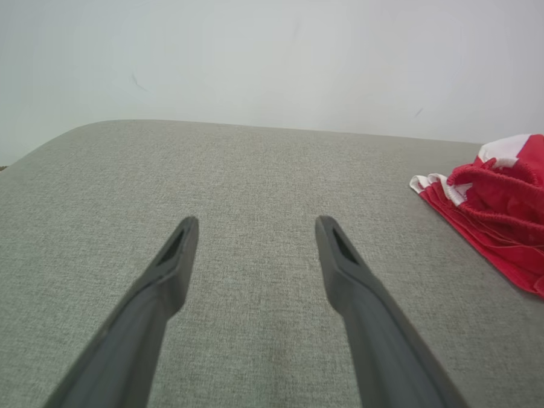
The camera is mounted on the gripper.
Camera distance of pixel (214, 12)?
It's roughly 48.1 centimeters from the lens.
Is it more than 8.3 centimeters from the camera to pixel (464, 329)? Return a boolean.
True
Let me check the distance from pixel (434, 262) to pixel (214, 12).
My estimate is 50.0 centimeters.
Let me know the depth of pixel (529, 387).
It's about 15.5 centimeters away.
